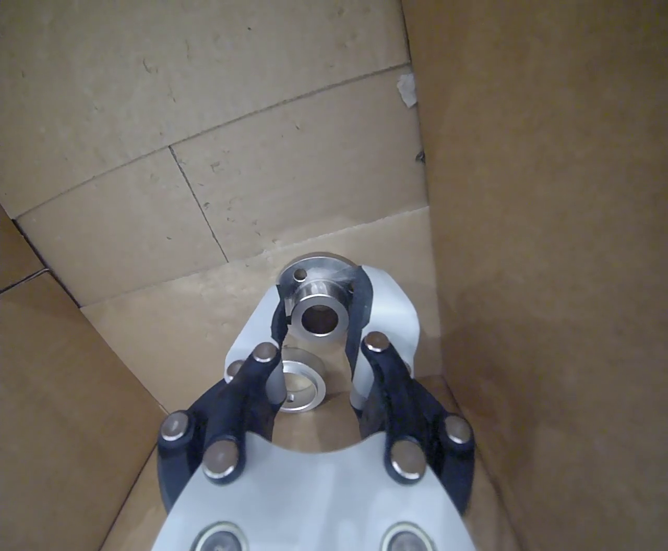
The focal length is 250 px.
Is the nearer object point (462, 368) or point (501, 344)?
point (501, 344)

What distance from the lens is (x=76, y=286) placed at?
0.492ft

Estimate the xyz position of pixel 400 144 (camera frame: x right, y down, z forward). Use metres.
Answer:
(0.035, -0.059, 0.110)

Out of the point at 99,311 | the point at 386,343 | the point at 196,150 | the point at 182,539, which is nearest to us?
the point at 182,539

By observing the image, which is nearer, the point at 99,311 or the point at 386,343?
the point at 386,343

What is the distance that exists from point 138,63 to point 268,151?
0.064 metres

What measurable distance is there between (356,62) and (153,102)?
0.090 metres

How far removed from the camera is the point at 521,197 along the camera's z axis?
5.8 cm

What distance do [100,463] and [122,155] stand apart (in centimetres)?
18.3

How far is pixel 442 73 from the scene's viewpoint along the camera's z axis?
0.076 meters

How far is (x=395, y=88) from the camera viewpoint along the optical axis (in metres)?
0.100

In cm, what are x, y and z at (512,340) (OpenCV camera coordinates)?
(6.1, 2.1, 7.7)

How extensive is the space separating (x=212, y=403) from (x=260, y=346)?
2.1 centimetres

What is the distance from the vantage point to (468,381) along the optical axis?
12.5 centimetres

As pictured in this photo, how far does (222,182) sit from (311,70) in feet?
0.209

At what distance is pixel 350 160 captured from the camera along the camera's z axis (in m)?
0.115

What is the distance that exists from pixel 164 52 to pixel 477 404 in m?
0.212

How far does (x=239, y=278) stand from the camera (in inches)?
5.72

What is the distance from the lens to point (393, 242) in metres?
0.132

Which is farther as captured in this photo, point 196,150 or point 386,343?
point 196,150

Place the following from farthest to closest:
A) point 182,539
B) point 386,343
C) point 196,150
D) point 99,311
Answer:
point 99,311, point 196,150, point 386,343, point 182,539

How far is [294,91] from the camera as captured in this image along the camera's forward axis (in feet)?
0.335

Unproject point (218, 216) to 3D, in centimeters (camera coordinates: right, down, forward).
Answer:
(-5.4, -3.0, 12.9)
